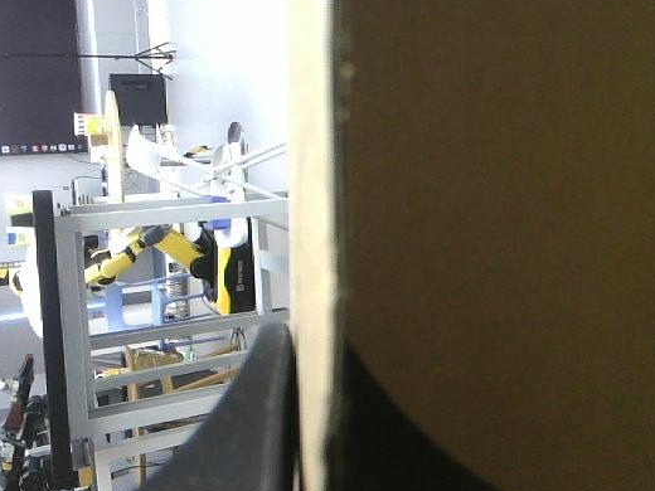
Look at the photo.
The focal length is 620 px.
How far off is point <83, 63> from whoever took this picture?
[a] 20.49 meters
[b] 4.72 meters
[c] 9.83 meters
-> b
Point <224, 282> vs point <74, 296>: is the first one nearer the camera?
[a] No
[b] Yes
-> a
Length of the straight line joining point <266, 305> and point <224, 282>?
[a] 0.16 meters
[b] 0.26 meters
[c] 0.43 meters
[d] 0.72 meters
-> b
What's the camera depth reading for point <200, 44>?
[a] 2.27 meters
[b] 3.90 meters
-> b
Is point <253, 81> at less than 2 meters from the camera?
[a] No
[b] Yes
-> a
